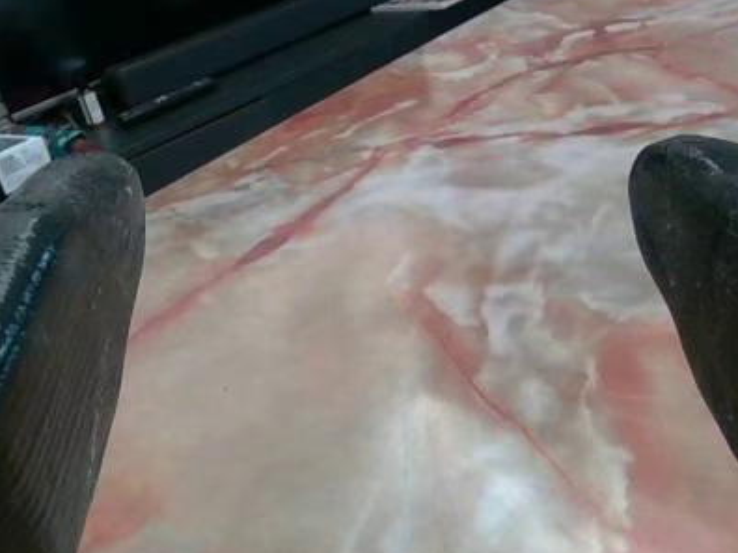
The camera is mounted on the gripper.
[request] what depth is the point at x=13, y=112 at
A: 124 centimeters B: 44 centimeters C: 74 centimeters
[reply] A
[request] how far is it the point at x=725, y=174 to the point at x=13, y=112
A: 53 centimeters B: 136 centimeters C: 85 centimeters D: 216 centimeters
[reply] B
[request] Range to the point at x=699, y=92?
A: 90 centimeters B: 44 centimeters C: 22 centimeters D: 11 centimeters
[reply] B
[request] Is the point at x=725, y=174 nearer to the point the photo was taken from than the point at x=591, y=369?
A: No B: Yes
[reply] B
[request] The point at x=591, y=369 and the point at x=699, y=92: distance?
A: 7 centimeters B: 26 centimeters C: 13 centimeters
[reply] B
[request] What is the distance between the camera and the point at x=733, y=149?
A: 9 centimeters B: 14 centimeters C: 21 centimeters
[reply] A
[request] Which object has the greater depth, the point at x=280, y=162 or the point at x=36, y=138?
A: the point at x=36, y=138 B: the point at x=280, y=162
[reply] A
